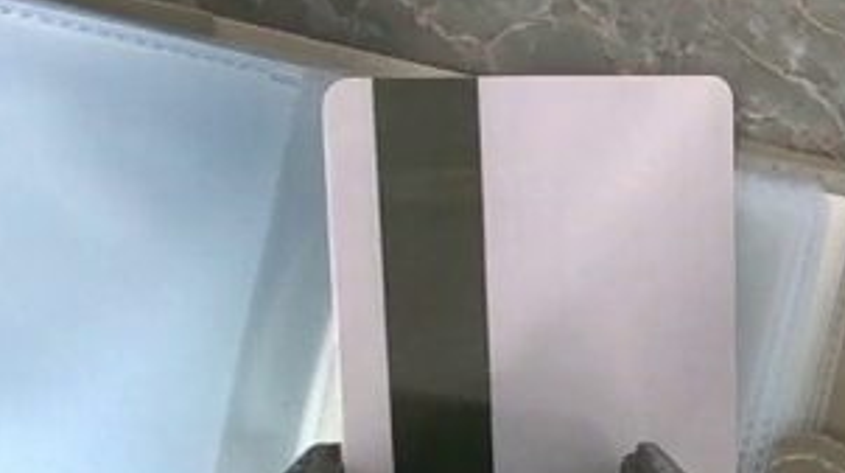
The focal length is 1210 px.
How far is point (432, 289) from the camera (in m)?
0.14
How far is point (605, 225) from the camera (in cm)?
14.5
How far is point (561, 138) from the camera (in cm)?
14.1
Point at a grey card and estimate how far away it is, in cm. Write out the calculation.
Position in the image: (533, 194)
Opposite edges: (346, 443), (737, 422)
Size in the image = sqrt((737 - 346)^2 + (443 - 422)^2) = 392 px
True size ≈ 5.0 cm
Depth = focal length * true size / size in the image = 1210 * 5.0 / 392 = 15.4 cm
